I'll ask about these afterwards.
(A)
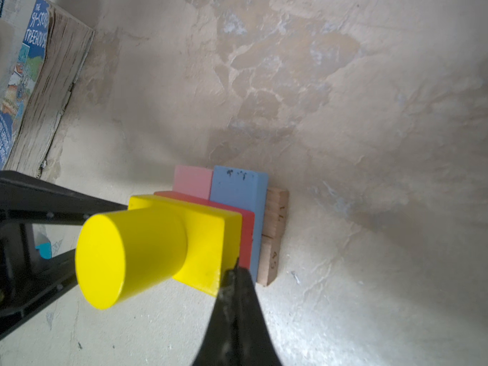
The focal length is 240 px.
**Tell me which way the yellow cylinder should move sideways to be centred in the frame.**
Right

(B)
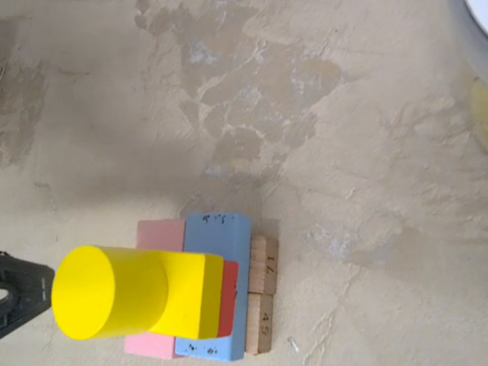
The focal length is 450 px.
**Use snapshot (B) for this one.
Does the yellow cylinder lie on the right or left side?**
Left

